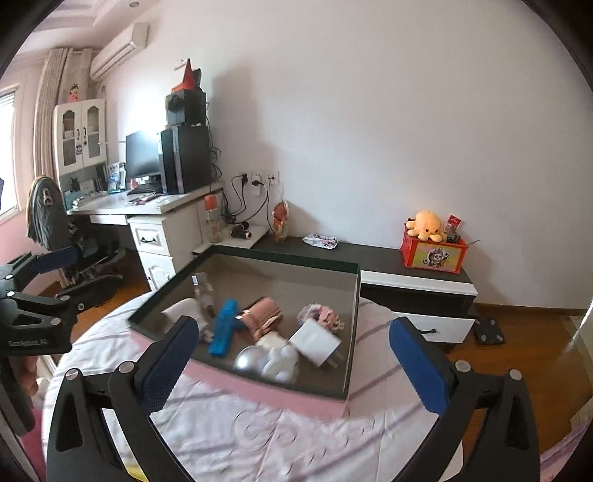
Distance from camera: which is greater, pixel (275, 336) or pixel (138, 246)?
pixel (138, 246)
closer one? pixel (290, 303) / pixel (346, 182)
pixel (290, 303)
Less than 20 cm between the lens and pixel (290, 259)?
no
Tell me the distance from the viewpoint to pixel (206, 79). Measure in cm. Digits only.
106.9
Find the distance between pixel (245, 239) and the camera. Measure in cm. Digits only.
124.3
